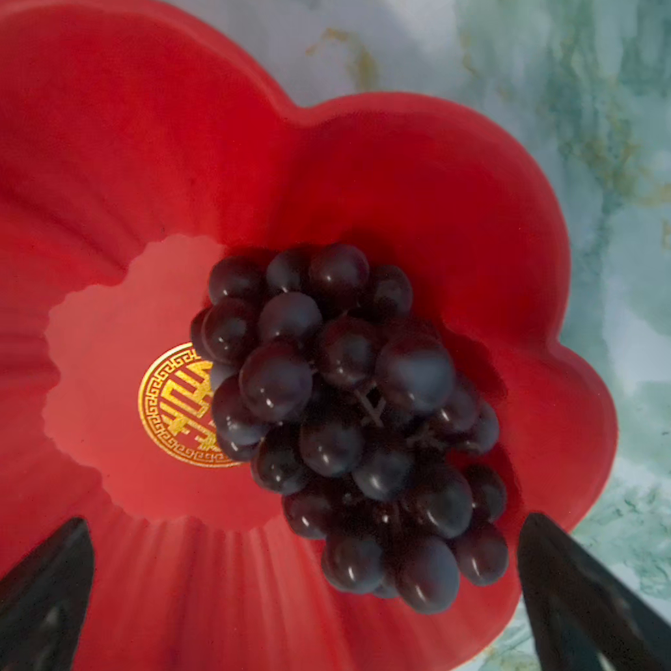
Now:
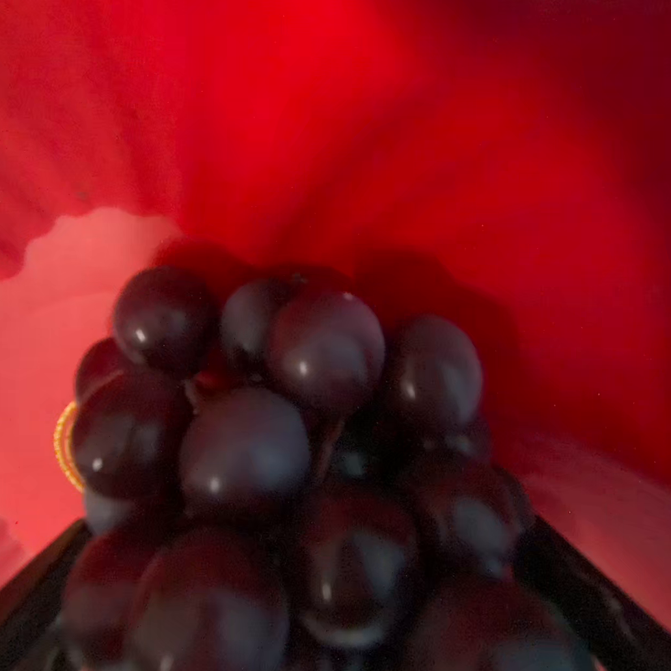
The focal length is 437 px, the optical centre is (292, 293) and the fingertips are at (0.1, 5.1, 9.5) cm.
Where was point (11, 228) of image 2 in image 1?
[122, 252]
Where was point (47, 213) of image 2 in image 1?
[142, 241]
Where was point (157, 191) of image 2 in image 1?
[204, 220]
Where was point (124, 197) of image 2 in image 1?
[185, 227]
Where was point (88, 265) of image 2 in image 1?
[163, 271]
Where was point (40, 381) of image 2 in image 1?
[131, 355]
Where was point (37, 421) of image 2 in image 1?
[127, 387]
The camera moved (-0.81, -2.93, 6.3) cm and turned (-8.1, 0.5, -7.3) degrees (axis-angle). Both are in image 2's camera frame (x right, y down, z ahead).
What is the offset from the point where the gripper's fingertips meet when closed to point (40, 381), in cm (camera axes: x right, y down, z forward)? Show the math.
Match in image 1: (131, 355)
Lens distortion: small
Corrected for the turn = (131, 355) rotated by (8.1, -0.5, 7.3) degrees = (125, 272)
Shift in y = 272 − 381 = -109 px
Pixels from centre = 272 − 293 = -21 px
Depth = (focal length × move down − pixels from centre × move ahead) / shift = (437 × (-2.93) − (-21) × 6.3) / (-109) = (-1280.41 − (-132.3)) / (-109) = -1148.11 / (-109) = 10.5 cm
Right of the camera ≈ -6.1 cm
Down from the camera ≈ 2.0 cm
From the fingertips = (right, down, depth) − fingertips = (-6.1, 2.0, 10.5) − (0.1, 5.1, 9.5) = (-6.2, -3.1, 1.0) cm
Between the fingers? no
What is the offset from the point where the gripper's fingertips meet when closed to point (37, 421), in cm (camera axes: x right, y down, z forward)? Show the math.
Match in image 1: (127, 387)
Lens distortion: small
Corrected for the turn = (127, 387) rotated by (8.1, -0.5, 7.3) degrees = (119, 303)
Shift in y = 303 − 421 = -118 px
Pixels from centre = 303 − 293 = 10 px
Depth = (focal length × move down − pixels from centre × move ahead) / shift = (437 × (-2.93) − 10 × 6.3) / (-118) = (-1280.41 − 63) / (-118) = -1343.41 / (-118) = 11.4 cm
Right of the camera ≈ -6.7 cm
Down from the camera ≈ 3.1 cm
From the fingertips = (right, down, depth) − fingertips = (-6.7, 3.1, 11.4) − (0.1, 5.1, 9.5) = (-6.8, -2.0, 1.9) cm
Between the fingers? no
